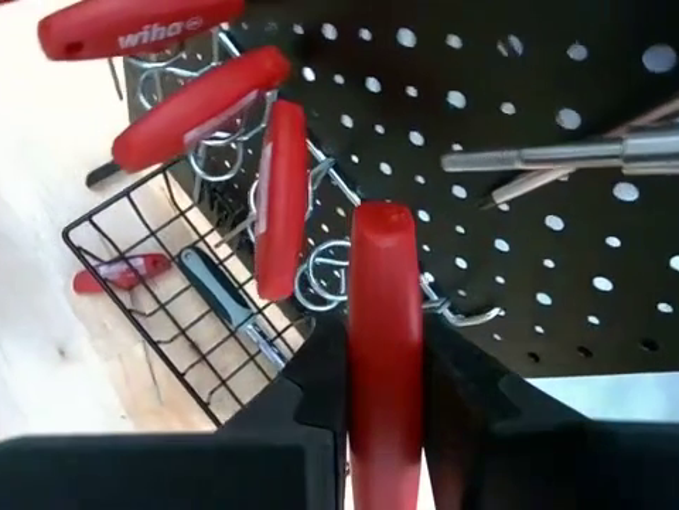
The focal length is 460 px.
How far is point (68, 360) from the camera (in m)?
0.36
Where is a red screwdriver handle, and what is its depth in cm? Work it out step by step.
Position in the image: (102, 29)
Edges: (38, 30), (205, 30)
Size in the image = 205 − 38 = 167 px
True size ≈ 5.8 cm
Distance from the camera = focal length × true size / size in the image = 460 × 5.8 / 167 = 16.0 cm
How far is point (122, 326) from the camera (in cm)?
38.2
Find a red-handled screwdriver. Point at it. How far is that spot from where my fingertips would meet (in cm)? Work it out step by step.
Where the fingertips would meet: pixel (379, 334), depth ≈ 10.9 cm
Red-handled screwdriver: pixel (280, 169), depth ≈ 16.5 cm
Ahead = object depth − fingertip depth = 16.5 − 10.9 = 5.6 cm
Right of the fingertips ≈ -3.0 cm
Down from the fingertips ≈ -5.0 cm
Distance = √(ahead² + right² + down²) = √(5.6² + (-3.0)² + (-5.0)²) = 8.1 cm
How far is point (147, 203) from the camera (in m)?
0.41
